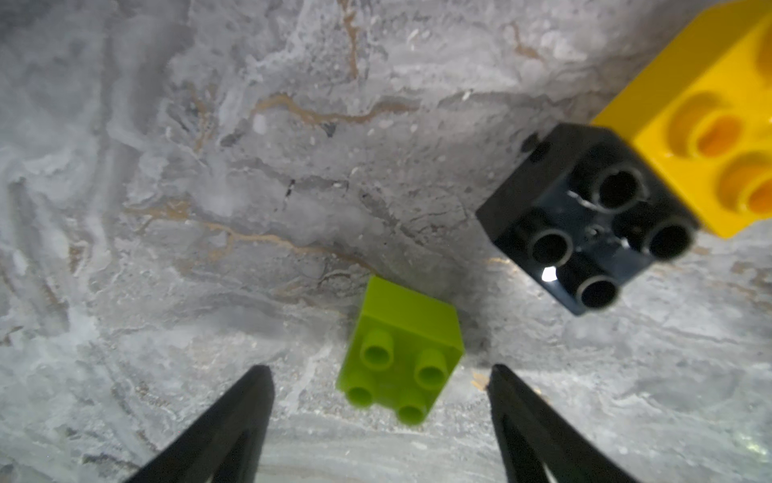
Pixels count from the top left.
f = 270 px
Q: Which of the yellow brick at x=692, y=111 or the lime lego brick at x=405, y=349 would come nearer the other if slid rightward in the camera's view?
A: the lime lego brick
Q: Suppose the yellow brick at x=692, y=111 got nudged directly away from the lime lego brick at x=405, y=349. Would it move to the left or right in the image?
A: right
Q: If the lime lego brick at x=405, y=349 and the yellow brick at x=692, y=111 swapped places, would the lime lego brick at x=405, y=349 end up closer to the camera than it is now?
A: yes
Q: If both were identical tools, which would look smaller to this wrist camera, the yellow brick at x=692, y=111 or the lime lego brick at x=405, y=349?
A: the lime lego brick
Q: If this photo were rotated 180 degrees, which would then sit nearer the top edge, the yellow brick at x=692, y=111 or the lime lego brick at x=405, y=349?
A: the lime lego brick
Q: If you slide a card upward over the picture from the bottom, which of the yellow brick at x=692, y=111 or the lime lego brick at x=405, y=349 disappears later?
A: the yellow brick
